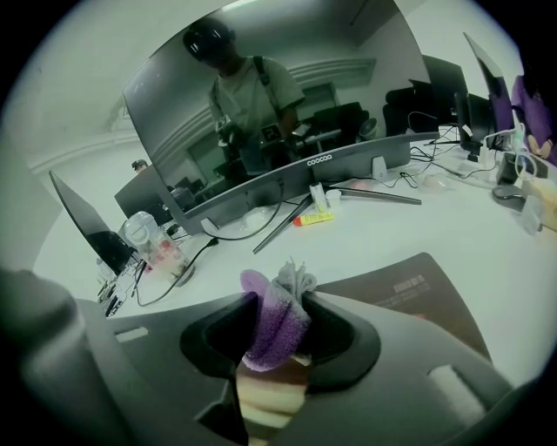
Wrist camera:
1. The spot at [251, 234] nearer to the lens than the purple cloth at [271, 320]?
No
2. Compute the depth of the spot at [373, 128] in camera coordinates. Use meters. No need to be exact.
~0.17 m
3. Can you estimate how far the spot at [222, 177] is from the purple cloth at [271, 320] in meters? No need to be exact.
~0.24 m
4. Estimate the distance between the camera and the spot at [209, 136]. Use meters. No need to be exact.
~0.18 m
